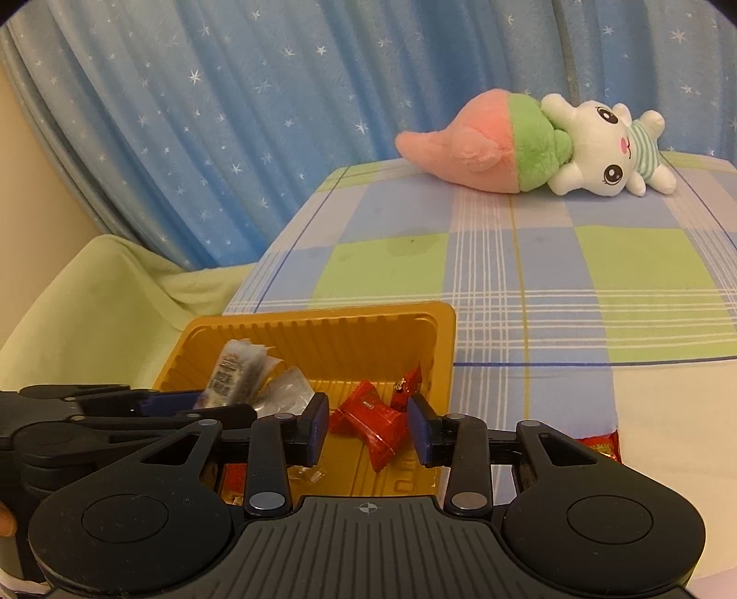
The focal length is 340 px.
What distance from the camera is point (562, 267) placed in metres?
0.298

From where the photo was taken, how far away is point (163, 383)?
0.288m

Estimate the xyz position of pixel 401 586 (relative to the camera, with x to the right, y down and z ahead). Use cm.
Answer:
(0.5, 3.8, 3.8)

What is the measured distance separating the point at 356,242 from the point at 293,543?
1.362 feet

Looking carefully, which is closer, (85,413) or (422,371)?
(85,413)

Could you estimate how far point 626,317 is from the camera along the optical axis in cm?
23.8

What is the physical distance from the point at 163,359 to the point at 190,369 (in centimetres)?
86.6

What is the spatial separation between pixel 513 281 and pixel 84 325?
116.9 centimetres

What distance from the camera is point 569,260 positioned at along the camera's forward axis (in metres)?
0.301

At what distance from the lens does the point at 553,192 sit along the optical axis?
0.378m

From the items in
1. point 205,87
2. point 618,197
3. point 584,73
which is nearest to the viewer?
point 618,197

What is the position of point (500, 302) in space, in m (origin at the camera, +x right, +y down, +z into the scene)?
(0.121, -0.015, 0.299)

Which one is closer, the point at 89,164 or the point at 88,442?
the point at 88,442

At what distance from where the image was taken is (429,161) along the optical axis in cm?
44.1

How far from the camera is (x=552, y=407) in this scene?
0.222 m

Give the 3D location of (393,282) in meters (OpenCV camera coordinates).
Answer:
(0.028, -0.039, 0.366)

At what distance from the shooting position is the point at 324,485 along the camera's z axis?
0.240m

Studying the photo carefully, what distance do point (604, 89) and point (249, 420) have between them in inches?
27.96

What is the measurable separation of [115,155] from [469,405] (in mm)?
1201

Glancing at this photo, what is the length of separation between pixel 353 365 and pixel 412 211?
0.257 metres

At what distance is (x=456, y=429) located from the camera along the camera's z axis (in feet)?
0.307

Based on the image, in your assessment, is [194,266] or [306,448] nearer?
[306,448]

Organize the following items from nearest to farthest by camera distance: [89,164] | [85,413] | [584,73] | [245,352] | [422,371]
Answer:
1. [85,413]
2. [245,352]
3. [422,371]
4. [584,73]
5. [89,164]
